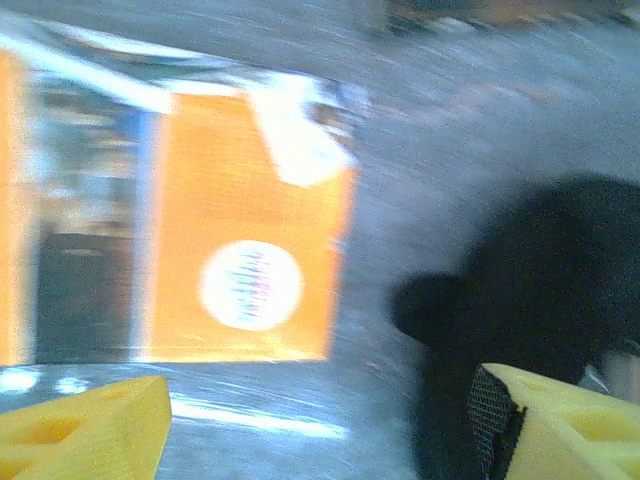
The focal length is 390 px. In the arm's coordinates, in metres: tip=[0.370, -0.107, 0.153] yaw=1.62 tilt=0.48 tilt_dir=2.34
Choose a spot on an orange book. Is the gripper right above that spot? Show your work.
Orange book: pixel (211, 230)
Where the gripper would land: (236, 274)
Offset right in the image ≈ -0.012 m
Offset up in the image ≈ 0.026 m
Image right, in the arm's axes = (cos(yaw), sin(yaw)) = (cos(1.62), sin(1.62)) = (-0.049, 0.999)
Image up, in the arm's axes = (-sin(yaw), cos(yaw)) = (-0.999, -0.049)
Move = offset right * image right + offset up * image up = -0.012 * (-0.049, 0.999) + 0.026 * (-0.999, -0.049) = (-0.025, -0.013) m
Target = tip + move = (0.370, -0.107) + (-0.025, -0.013) = (0.345, -0.120) m
Distance to move = sqrt((-0.025)^2 + (-0.013)^2) = 0.028 m
Lined up (within 0.02 m)? 0.028 >= 0.02, so no
